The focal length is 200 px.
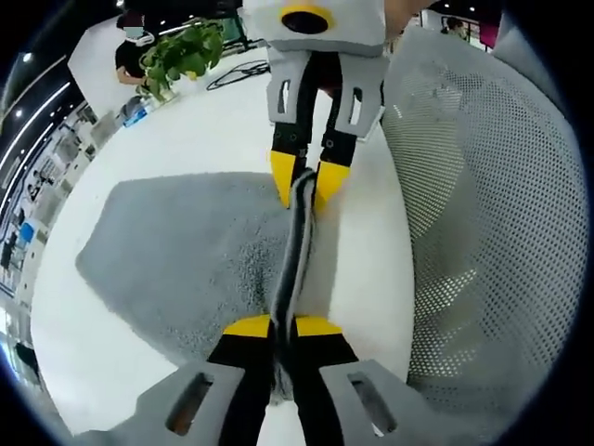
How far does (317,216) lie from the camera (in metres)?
0.17

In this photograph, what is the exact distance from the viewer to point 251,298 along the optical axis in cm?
12.6

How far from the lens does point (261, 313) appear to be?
4.71 inches

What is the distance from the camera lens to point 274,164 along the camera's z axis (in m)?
0.15

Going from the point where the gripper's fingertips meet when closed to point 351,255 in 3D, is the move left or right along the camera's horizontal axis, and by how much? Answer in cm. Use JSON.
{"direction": "right", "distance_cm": 4.8}

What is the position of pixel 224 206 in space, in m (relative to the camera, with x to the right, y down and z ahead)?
(-0.065, -0.018, 0.178)

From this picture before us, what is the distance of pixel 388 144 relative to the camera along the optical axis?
0.21m

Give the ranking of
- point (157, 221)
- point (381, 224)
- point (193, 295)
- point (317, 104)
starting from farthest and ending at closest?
point (317, 104), point (157, 221), point (381, 224), point (193, 295)

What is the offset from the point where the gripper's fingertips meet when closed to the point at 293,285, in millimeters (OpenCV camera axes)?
(3, -11, 1)

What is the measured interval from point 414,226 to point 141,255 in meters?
0.27

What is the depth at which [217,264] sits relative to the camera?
0.476 feet

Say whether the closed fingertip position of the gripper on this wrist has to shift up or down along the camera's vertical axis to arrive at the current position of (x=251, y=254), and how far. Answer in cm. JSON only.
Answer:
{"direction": "up", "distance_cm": 2.9}

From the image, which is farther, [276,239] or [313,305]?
[276,239]

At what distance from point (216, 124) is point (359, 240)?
1.048ft

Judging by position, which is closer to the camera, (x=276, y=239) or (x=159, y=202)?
(x=276, y=239)

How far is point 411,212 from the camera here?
0.16 metres

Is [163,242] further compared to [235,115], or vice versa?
[235,115]

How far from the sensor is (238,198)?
7.15 inches

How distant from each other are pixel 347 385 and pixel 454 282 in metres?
0.11

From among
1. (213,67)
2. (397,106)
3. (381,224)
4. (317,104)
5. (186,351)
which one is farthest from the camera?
(213,67)

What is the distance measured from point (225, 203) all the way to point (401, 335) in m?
0.19

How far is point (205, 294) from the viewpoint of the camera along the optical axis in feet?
0.43

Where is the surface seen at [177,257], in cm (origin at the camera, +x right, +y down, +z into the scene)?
(-10.3, 2.9, 15.3)

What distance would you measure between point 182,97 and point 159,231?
717mm

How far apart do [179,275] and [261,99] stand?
1.179ft

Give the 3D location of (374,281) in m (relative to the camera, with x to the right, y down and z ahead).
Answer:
(0.060, 0.040, 0.131)

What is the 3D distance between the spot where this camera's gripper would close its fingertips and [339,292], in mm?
37
